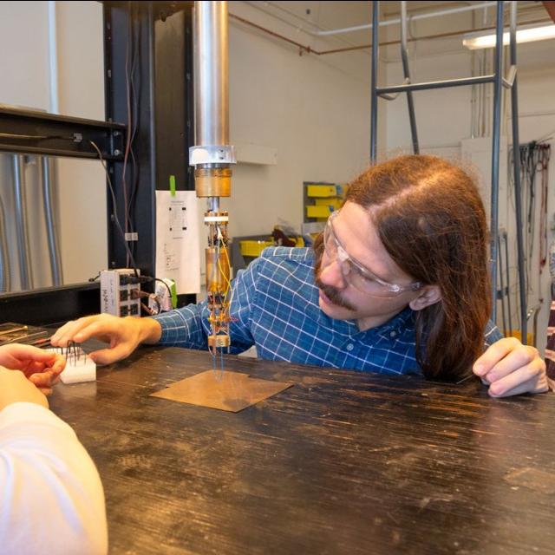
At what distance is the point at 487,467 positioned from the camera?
0.63 metres

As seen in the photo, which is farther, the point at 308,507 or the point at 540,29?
the point at 540,29

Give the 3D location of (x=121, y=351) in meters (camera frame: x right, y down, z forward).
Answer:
(-0.29, 0.14, 1.07)

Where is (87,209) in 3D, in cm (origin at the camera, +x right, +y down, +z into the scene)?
(-80, -29, 244)

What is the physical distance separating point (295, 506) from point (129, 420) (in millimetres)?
317

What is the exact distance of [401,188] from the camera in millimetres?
1014

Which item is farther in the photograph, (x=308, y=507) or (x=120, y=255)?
(x=120, y=255)

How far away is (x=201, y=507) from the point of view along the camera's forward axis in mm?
533

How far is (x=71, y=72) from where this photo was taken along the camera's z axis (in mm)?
2279

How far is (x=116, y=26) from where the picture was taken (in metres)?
1.70

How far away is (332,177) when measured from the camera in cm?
459

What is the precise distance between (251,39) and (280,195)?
993 mm

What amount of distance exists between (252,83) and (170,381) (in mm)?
2977

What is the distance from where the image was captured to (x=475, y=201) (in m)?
1.05

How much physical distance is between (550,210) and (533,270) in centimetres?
41

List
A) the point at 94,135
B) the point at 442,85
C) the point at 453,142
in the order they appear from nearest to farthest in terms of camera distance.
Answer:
1. the point at 94,135
2. the point at 442,85
3. the point at 453,142

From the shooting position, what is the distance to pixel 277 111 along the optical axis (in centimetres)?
385

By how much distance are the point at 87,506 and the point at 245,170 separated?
3224 millimetres

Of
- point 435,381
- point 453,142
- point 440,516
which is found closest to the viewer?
point 440,516

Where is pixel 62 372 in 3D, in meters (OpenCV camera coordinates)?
(-0.34, 0.15, 0.93)

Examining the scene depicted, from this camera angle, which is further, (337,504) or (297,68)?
(297,68)

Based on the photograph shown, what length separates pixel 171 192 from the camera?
178 cm

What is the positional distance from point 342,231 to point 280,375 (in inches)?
10.6
